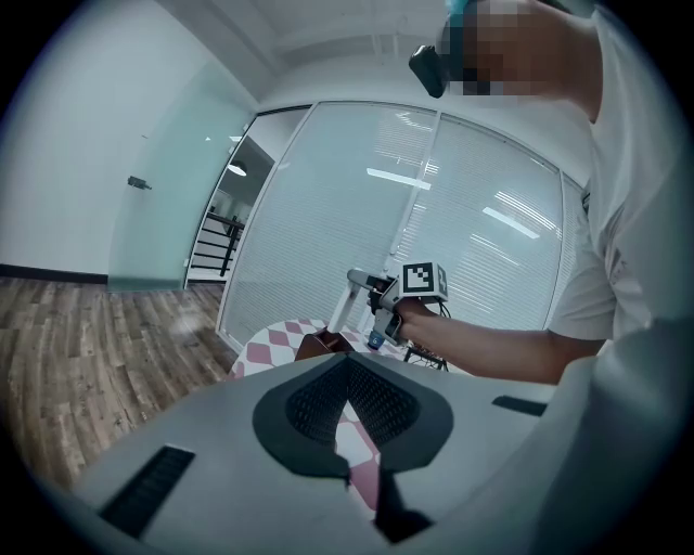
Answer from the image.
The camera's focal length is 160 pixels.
The z-distance from the camera to the surface at (286, 131) is one thousand nine hundred twenty-six millimetres.
The z-distance from the camera to the surface at (376, 270) is nine hundred six millimetres.
The z-distance from the camera to the surface at (455, 224) is eight hundred nine millimetres.
The z-distance from the camera to the surface at (471, 196) is seven hundred eighty-seven millimetres.
The z-distance from the camera to the surface at (398, 141) is nine hundred twelve millimetres.
The z-distance from the camera to the surface at (222, 371) is nine hundred thirty-one millimetres.
Looking through the camera, the surface at (194, 298) is about one thousand five hundred forty-eight millimetres away.
